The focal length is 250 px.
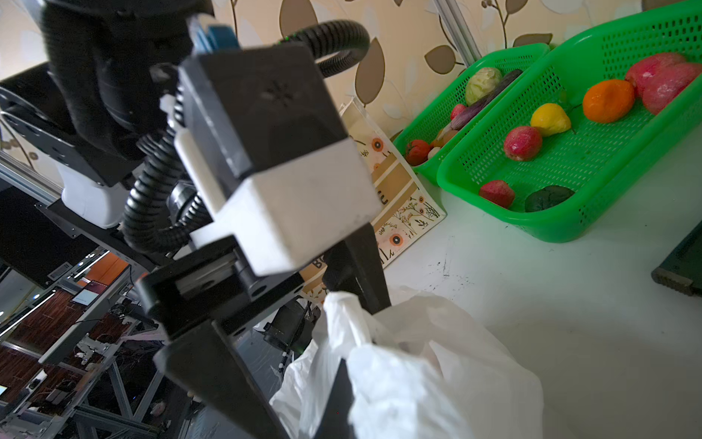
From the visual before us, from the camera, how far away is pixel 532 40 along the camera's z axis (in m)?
0.535

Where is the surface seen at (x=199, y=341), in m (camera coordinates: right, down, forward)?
(-0.057, 0.043, 0.098)

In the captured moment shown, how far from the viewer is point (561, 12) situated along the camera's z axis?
44.8 cm

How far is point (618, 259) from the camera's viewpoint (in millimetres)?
285

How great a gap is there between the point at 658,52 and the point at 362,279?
576 mm

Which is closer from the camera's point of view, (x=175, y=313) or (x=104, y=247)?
(x=175, y=313)

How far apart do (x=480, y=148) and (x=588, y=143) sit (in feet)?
0.537

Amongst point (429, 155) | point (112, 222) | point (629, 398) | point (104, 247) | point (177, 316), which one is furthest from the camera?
point (429, 155)

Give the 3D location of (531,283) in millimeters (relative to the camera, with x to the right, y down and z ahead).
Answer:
(248, 82, 337)

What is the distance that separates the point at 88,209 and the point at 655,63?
0.733 m

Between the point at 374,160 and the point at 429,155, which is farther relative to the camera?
the point at 429,155

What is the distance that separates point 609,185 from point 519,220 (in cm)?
11.3

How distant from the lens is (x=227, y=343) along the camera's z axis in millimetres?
103

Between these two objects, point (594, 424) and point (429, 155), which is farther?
point (429, 155)

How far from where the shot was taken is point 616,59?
1.323 ft

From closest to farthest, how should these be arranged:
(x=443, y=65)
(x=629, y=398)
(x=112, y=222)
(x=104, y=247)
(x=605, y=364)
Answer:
(x=629, y=398)
(x=605, y=364)
(x=112, y=222)
(x=104, y=247)
(x=443, y=65)

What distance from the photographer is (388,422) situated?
60 mm

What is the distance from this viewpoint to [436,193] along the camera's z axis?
600mm

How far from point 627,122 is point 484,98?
10.62 inches

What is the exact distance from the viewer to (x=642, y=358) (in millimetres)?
229

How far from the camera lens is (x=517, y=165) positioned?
1.549 ft

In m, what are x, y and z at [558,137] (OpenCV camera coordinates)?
(0.380, -0.142, 0.443)

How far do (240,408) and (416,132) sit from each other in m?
0.745
